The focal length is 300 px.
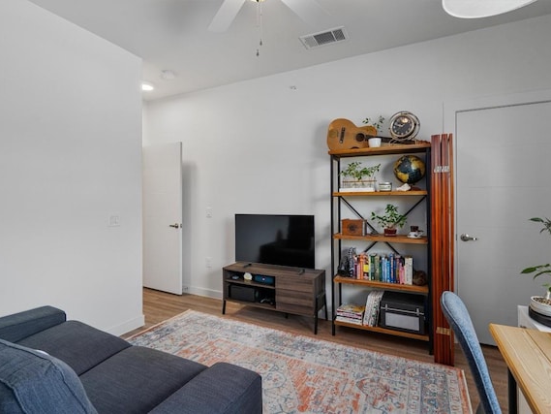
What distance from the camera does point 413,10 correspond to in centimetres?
235

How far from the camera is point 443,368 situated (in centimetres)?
225

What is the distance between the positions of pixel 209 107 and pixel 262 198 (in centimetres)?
146

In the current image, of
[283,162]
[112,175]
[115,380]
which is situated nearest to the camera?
[115,380]

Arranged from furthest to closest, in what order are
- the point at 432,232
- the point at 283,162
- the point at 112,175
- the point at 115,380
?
the point at 283,162 → the point at 112,175 → the point at 432,232 → the point at 115,380

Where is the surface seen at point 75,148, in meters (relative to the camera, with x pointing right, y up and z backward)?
(-1.70, 0.49, -2.53)

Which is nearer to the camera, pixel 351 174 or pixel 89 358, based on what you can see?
pixel 89 358

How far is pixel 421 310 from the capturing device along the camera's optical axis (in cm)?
252

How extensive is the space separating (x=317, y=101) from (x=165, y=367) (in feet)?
9.37

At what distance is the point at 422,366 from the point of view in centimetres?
229

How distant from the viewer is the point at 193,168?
4.08m

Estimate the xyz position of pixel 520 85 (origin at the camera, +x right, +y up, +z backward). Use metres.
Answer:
(2.06, 1.02, -2.51)

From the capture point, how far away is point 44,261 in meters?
2.31

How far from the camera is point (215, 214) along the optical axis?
392 cm

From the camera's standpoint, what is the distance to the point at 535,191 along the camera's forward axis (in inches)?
97.7

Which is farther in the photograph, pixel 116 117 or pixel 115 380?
pixel 116 117

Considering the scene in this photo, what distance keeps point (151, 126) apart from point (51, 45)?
207 centimetres

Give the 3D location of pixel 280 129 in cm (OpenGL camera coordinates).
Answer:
(6, 91, -349)

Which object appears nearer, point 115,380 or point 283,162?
point 115,380

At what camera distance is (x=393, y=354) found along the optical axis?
248 centimetres

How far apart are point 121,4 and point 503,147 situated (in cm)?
332

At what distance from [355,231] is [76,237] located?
8.12 feet

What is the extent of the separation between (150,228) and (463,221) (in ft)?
12.4
